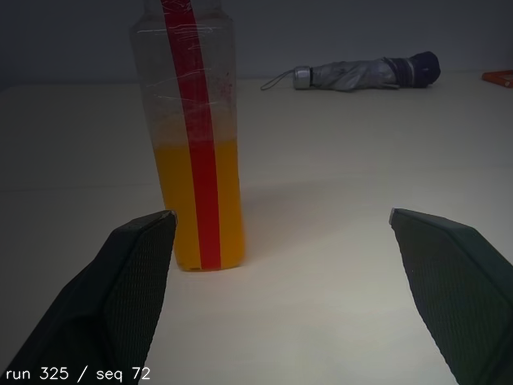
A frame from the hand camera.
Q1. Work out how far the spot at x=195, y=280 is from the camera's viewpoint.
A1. Looks like 19.0 cm.

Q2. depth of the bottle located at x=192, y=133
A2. It's roughly 15.5 cm from the lens.

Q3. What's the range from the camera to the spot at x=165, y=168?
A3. 16.4 cm, roughly.

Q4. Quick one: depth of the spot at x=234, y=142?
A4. Somewhere near 16.3 cm.

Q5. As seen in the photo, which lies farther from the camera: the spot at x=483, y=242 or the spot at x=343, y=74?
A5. That's the spot at x=343, y=74.

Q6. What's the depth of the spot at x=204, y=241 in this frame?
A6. I'd estimate 18.5 cm.

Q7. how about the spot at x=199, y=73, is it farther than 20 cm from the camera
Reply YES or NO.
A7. NO

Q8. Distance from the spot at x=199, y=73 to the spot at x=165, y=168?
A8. Approximately 5.0 cm.

